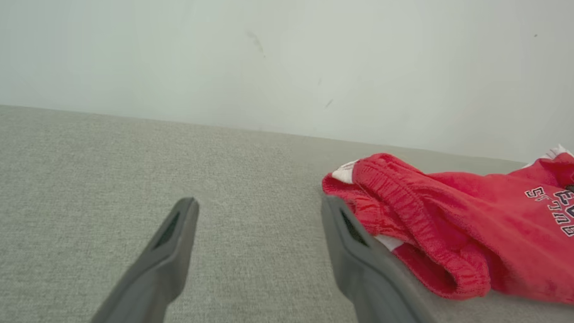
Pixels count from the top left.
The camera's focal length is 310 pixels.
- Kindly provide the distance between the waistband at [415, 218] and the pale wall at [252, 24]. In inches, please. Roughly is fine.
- 16 inches
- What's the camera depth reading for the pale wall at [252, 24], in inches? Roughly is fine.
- 19 inches
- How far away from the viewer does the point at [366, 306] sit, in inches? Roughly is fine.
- 3 inches
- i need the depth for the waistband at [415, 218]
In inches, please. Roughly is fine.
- 8 inches
